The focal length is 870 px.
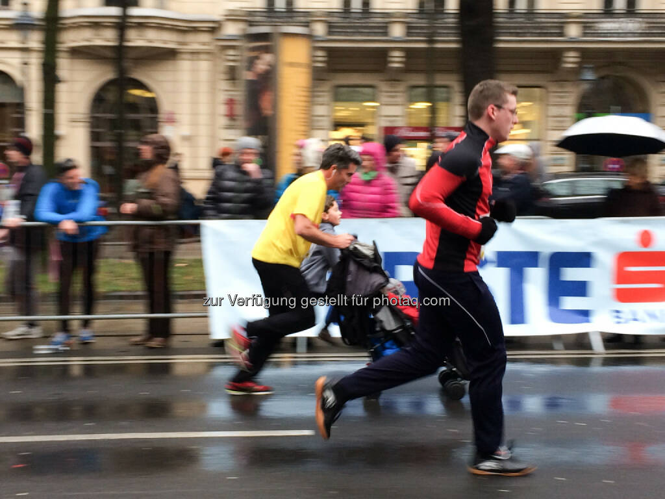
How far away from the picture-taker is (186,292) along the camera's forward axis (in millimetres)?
8695

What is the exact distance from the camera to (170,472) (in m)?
4.65

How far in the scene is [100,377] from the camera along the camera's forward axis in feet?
23.5

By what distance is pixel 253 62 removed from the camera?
13.8 m

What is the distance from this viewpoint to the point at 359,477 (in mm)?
4590

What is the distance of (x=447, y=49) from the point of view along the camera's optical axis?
1027 inches

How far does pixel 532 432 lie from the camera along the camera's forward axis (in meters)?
5.45

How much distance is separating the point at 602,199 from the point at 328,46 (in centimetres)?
1682

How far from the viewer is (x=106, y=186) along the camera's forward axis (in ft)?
85.7

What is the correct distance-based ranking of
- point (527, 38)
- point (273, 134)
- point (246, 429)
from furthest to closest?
point (527, 38) → point (273, 134) → point (246, 429)

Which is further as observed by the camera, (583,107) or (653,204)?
(583,107)

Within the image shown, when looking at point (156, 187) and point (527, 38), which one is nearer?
point (156, 187)

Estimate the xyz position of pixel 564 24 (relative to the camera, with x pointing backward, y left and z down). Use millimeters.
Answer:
(-25875, -6859, -6667)

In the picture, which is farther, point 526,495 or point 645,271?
point 645,271

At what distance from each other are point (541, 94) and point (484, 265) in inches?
778

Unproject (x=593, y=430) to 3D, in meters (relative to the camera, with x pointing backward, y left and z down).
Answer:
(-5.48, -1.64, 1.13)

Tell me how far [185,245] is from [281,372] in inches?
76.9

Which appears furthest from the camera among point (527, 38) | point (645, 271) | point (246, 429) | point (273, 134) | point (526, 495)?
point (527, 38)

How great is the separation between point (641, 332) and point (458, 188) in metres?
4.61

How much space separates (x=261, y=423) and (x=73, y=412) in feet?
4.44

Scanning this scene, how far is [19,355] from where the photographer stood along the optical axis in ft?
26.5

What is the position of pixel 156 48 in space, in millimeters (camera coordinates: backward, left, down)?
(-25312, 5091, -5825)

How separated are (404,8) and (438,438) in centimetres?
2259
